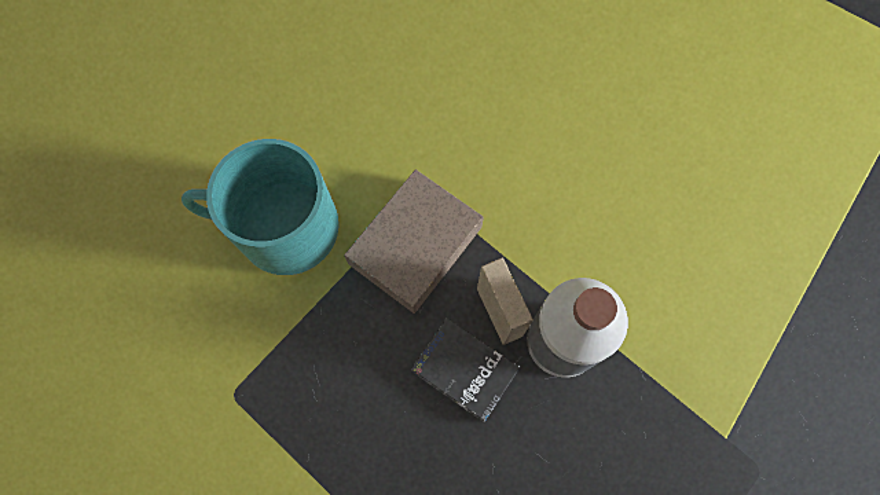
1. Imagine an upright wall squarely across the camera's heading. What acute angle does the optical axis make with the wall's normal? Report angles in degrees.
73
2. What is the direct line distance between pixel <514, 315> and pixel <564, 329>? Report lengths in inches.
2.1
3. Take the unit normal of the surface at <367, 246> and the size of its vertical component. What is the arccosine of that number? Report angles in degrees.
0
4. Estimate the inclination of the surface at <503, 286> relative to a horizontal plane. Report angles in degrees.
0
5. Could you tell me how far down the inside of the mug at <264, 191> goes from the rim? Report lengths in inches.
3.4
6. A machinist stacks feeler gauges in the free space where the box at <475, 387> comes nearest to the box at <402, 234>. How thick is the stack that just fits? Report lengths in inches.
1.1
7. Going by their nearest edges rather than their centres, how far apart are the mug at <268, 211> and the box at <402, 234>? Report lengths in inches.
0.9
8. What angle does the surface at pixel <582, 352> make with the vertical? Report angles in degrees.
36
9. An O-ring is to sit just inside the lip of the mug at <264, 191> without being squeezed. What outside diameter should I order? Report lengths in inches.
3.6
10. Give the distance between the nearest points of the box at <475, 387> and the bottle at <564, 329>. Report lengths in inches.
0.7
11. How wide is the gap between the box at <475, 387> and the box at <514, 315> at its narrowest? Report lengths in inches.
0.4
